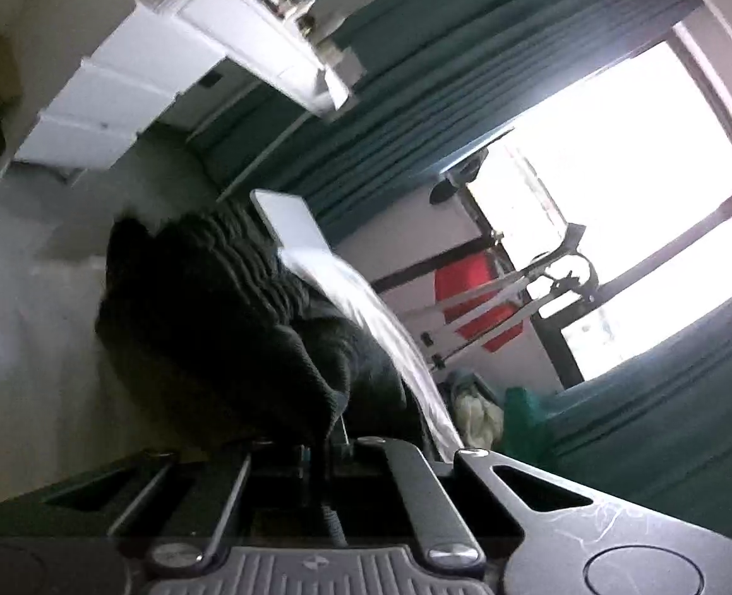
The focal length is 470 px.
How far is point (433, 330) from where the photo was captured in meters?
1.548

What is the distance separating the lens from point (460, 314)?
1.515m

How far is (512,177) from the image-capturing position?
1.990 m

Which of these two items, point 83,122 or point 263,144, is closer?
point 83,122

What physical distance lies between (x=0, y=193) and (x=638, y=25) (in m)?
2.387

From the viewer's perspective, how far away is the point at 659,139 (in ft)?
5.847

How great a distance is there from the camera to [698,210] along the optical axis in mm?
1763

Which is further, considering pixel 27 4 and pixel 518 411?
pixel 518 411

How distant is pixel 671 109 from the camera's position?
1.745m

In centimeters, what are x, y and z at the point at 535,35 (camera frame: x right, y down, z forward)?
(73.2, -108.2, 165.2)

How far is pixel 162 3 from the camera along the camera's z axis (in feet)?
2.524

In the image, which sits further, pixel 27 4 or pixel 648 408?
pixel 648 408

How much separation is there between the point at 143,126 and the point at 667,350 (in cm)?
205.1

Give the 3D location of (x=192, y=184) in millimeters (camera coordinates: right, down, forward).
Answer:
(-718, -479, 1836)

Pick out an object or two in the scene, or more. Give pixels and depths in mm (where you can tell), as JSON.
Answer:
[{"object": "black garment", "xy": [224, 333]}, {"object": "white dresser", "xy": [161, 74], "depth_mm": 985}, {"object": "bright window", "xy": [647, 219]}]

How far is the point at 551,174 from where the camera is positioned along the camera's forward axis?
1944 mm

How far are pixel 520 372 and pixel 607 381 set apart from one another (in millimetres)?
380

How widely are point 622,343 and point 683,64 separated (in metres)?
1.398
